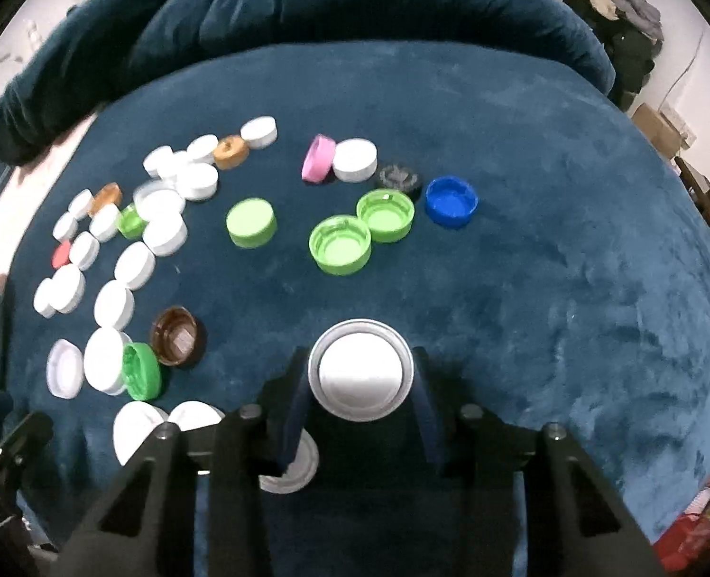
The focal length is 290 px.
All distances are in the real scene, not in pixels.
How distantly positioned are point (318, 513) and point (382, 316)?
0.094 m

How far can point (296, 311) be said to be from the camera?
13.8cm

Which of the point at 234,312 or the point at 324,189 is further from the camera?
the point at 324,189

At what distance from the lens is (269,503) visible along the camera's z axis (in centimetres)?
9.5

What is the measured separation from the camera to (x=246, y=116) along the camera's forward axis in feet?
0.783

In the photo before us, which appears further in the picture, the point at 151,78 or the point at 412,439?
the point at 151,78

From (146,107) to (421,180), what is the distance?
450mm

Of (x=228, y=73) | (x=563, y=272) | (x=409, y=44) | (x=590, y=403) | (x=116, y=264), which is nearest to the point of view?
(x=590, y=403)

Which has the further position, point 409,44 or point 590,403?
point 409,44

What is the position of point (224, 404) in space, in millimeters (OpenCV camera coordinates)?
(-60, 53, 117)

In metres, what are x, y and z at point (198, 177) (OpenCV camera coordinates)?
(-0.113, -0.080, 0.178)

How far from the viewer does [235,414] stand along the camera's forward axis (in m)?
0.076

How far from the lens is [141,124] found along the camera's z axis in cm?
27.3

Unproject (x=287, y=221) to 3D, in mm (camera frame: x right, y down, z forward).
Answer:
(-40, -39, 166)

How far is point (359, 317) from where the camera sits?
0.134 m

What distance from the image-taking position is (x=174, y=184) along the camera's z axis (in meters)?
0.183

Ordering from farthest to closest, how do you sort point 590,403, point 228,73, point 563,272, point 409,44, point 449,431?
1. point 409,44
2. point 228,73
3. point 563,272
4. point 590,403
5. point 449,431

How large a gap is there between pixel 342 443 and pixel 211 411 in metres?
0.057

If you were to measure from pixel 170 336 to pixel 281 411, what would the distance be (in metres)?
0.093

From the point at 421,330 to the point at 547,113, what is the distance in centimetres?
32.0

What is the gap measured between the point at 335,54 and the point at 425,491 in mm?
476

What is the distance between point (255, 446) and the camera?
0.221 ft

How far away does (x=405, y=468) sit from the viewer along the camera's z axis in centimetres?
10.1
